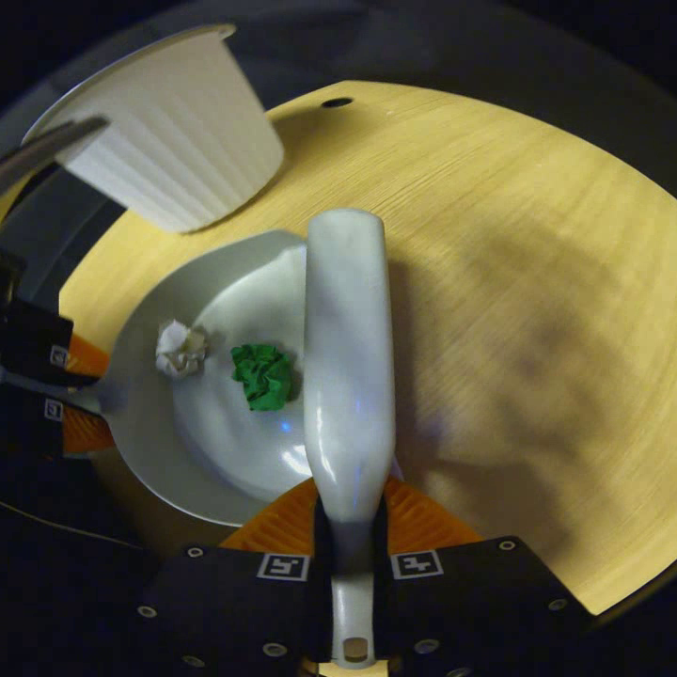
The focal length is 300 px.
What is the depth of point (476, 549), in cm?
6.7
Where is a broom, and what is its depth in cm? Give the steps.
Position in the image: (348, 367)
Edges: (304, 440), (395, 437)
Size in the image = sqrt((395 - 304)**2 + (440 - 437)**2) = 91 px
True size ~ 3.7 cm
Distance from the camera = focal length * true size / size in the image = 300 * 3.7 / 91 = 12.2 cm
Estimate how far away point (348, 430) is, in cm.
11.4
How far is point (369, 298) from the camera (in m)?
0.124
